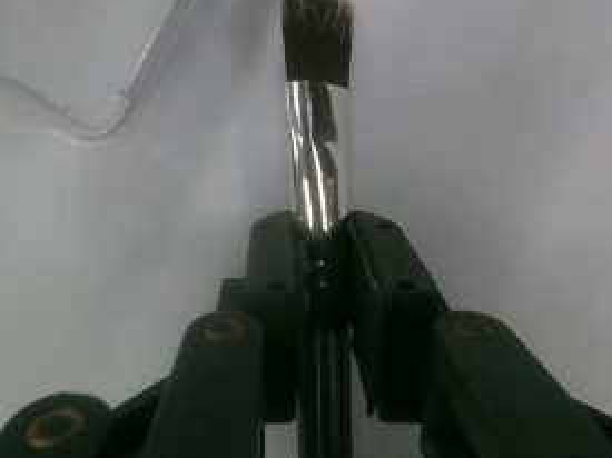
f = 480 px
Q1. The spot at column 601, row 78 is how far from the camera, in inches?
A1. The estimated depth of the spot at column 601, row 78 from the camera is 4.4 in.

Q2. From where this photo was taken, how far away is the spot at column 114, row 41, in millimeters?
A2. The range from the camera to the spot at column 114, row 41 is 99 mm.

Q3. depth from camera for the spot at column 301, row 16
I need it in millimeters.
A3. The estimated depth of the spot at column 301, row 16 from the camera is 85 mm.

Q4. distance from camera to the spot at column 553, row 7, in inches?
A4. The spot at column 553, row 7 is at a depth of 4.3 in.

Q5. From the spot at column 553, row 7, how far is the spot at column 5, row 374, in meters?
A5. The spot at column 5, row 374 lies at a distance from the spot at column 553, row 7 of about 0.147 m.

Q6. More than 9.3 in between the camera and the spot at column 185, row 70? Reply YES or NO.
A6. NO

